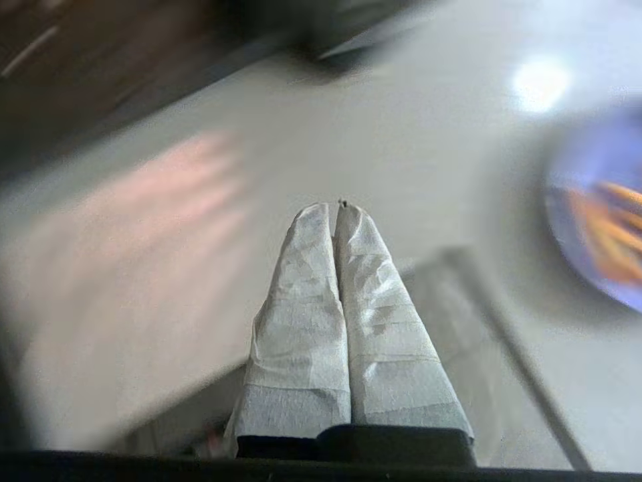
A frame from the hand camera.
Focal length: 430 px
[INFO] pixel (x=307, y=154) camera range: 40.0 centimetres
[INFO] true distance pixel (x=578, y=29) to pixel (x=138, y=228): 46.0 centimetres
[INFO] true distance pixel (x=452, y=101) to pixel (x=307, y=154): 14.8 centimetres
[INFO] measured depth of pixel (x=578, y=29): 43.4 centimetres
